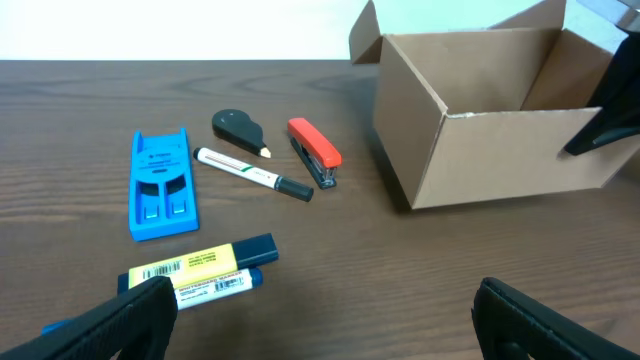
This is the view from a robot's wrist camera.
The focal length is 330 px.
How far is point (116,131) to point (66,290), in meters?

0.210 metres.

Please report the distance between the lens and point (30,217). Measure in meters.

0.279 metres.

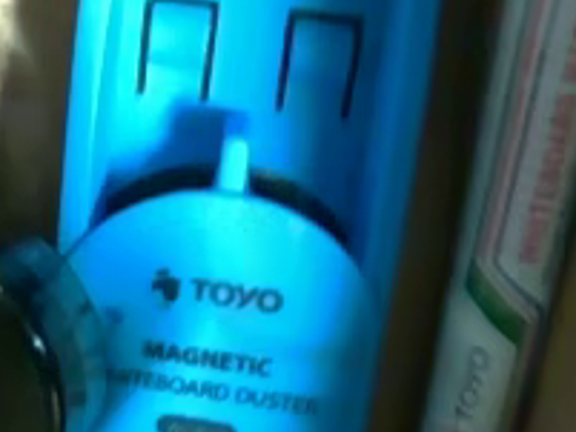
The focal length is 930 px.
How far is point (474,90) to point (276,344), in meters?

0.050 metres.

Please report the distance between the lens and point (474,367). Measure in meters.

0.151 metres.

